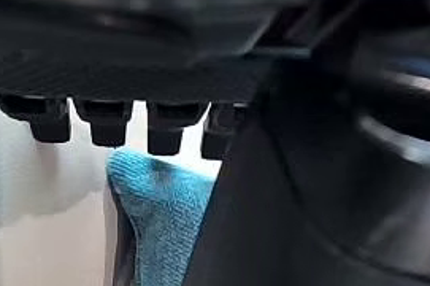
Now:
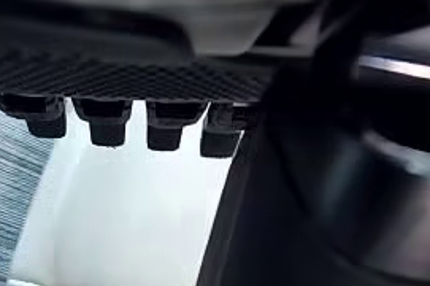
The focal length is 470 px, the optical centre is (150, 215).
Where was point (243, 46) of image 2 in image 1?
on the gripper
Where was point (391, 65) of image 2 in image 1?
moved
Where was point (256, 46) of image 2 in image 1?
on the gripper
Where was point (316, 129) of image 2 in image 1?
on the gripper
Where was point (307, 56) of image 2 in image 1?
on the gripper
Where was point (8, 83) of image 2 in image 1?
on the gripper
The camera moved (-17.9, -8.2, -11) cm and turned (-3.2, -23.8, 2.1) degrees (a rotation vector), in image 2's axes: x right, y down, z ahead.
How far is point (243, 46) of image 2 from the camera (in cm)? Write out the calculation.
Match in image 1: it moves with the camera, so can't triangulate
Depth by eye ≈ 5.1 cm
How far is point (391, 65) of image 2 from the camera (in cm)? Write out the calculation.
Match in image 1: it moved, so can't triangulate
Depth by eye ≈ 4.7 cm
